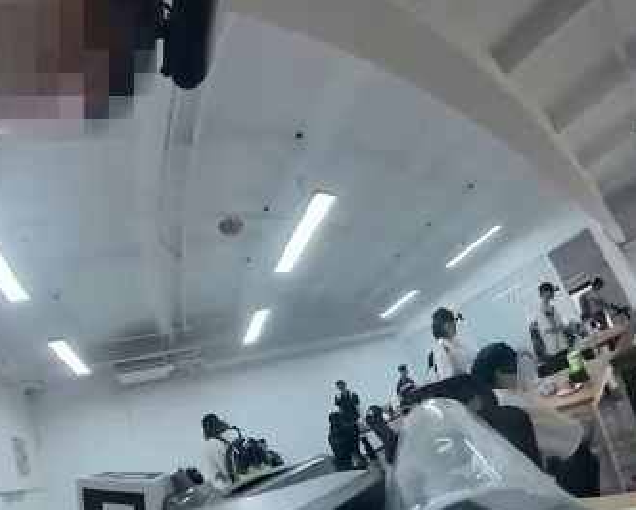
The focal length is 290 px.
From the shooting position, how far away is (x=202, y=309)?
4757mm

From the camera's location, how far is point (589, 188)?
6.853 feet

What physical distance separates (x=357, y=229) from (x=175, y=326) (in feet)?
10.801

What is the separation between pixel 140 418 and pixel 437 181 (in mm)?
6006

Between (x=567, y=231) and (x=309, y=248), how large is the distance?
4333 mm

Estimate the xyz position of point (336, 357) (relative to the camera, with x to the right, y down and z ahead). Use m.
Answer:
(0.325, 2.090, 5.727)

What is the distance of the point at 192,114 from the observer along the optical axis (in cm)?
222.7

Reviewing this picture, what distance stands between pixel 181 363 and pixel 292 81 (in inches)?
174.85

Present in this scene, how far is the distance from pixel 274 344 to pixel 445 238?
13.055ft

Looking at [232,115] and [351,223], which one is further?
[351,223]

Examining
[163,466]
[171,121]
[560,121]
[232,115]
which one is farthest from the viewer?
[163,466]

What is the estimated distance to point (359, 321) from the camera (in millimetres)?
6175

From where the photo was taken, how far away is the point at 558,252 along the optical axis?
13.114 feet

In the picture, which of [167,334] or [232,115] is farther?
[167,334]

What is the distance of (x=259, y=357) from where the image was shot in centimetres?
535.3

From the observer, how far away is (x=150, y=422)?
165.69 inches

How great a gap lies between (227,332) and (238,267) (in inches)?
64.38

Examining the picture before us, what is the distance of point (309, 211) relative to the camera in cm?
257.2

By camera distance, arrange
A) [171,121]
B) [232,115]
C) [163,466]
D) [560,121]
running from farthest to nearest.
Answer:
1. [163,466]
2. [560,121]
3. [232,115]
4. [171,121]

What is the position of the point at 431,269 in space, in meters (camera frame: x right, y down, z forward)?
(2.448, 0.248, 5.990)

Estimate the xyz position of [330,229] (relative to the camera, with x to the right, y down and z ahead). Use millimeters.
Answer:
(174, -375, 4288)

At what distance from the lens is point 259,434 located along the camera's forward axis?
4.467 m

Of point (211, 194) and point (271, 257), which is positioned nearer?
point (211, 194)
